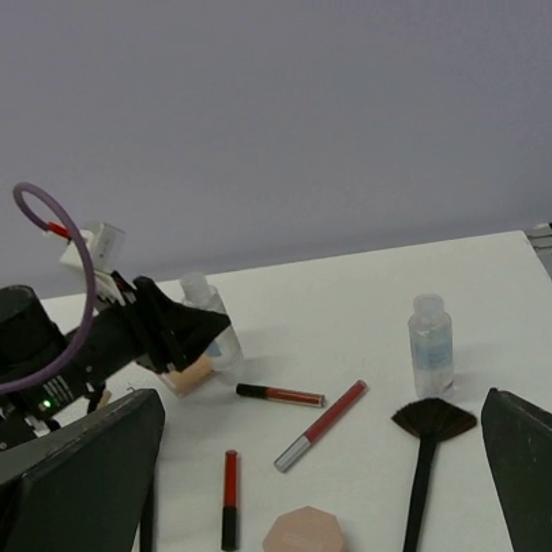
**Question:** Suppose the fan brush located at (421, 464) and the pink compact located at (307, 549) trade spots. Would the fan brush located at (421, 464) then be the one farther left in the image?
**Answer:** yes

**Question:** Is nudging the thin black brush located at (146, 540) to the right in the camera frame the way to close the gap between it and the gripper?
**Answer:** yes

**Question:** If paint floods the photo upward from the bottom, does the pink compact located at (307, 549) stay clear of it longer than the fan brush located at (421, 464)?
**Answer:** no

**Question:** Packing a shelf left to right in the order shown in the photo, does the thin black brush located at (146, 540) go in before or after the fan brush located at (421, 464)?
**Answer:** before

